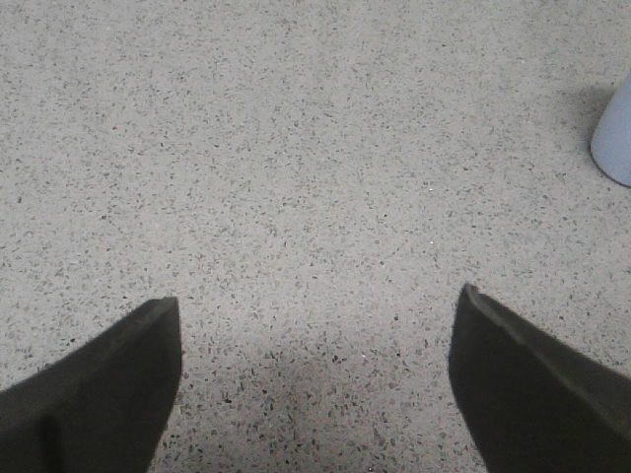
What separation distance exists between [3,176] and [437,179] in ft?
0.86

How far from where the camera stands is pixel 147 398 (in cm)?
9.6

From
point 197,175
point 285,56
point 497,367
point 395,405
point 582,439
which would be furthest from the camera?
point 285,56

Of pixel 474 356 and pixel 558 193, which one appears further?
pixel 558 193

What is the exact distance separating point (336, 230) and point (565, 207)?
0.498ft

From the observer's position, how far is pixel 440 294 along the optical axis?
0.28 meters

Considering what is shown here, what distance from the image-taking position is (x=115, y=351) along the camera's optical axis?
0.279 feet

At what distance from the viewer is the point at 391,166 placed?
317 millimetres

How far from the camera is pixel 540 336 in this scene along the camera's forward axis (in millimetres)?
88

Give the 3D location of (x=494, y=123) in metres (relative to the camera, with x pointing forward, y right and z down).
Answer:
(0.346, 0.127, -0.065)

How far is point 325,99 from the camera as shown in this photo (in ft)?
1.12

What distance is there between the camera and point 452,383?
113mm

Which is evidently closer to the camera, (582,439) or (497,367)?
(582,439)

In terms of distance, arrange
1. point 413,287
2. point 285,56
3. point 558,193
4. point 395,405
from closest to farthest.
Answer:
point 395,405, point 413,287, point 558,193, point 285,56

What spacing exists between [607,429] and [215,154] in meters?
0.27

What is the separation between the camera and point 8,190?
0.916ft

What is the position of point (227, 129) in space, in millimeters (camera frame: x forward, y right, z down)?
(318, -58, -56)

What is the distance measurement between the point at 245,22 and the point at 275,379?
266mm

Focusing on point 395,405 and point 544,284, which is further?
point 544,284

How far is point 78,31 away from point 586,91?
0.38 metres

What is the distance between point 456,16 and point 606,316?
0.26 metres

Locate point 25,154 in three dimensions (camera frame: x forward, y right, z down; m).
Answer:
(0.292, -0.175, -0.036)

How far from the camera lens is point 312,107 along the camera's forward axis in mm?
335
